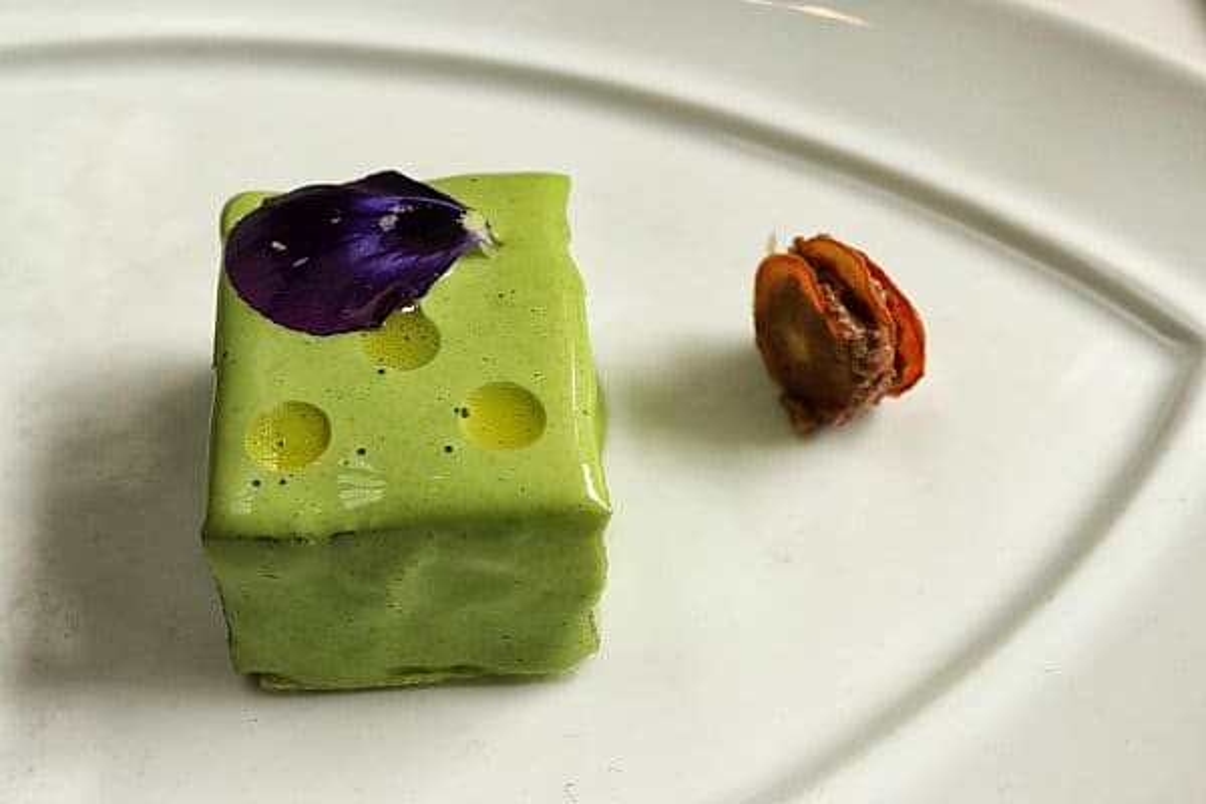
width across the crispy garnish piece located at (835, 332) (mm): 19
distance from camera to the green food cube located at (417, 471) (mm): 258
the green food cube located at (417, 471) width, estimated (mm): 47
physical length of the purple flower petal located at (346, 252) (mm): 29
sensor-to-yellow-green oil droplet located at (503, 417) distance (mm): 264
